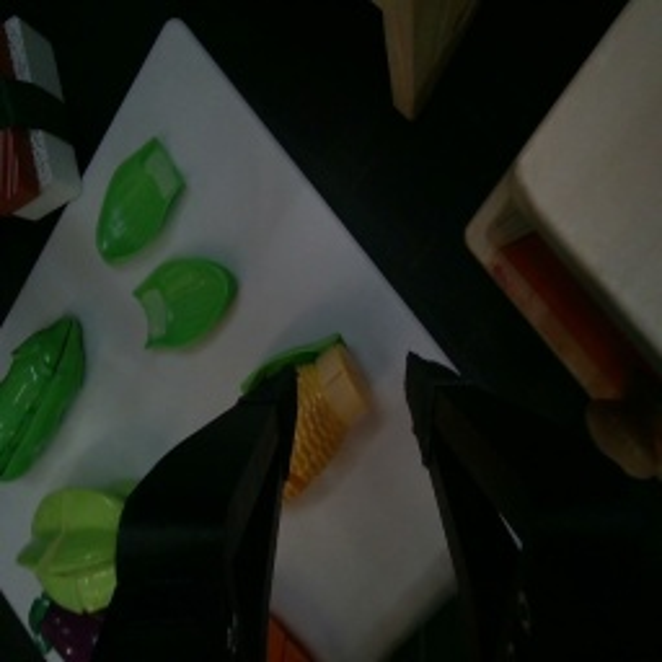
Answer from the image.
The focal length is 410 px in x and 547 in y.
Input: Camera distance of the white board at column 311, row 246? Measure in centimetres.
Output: 20.0 centimetres
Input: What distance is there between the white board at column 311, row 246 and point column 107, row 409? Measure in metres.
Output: 0.136 metres
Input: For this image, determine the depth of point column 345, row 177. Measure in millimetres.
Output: 195 millimetres
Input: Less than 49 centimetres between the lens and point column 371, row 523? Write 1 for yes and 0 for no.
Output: 1
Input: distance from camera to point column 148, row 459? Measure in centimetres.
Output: 22.2 centimetres
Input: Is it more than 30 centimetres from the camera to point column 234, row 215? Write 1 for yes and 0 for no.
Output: 0
